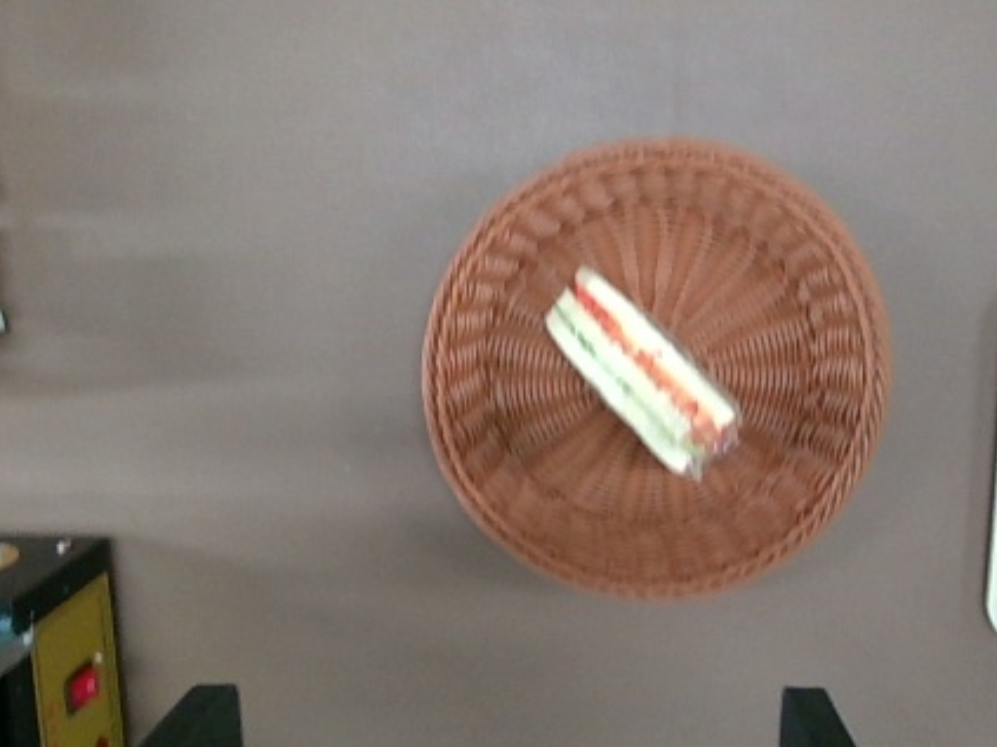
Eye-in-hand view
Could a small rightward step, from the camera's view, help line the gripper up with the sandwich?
Yes

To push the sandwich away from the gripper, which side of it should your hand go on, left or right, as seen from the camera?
Left

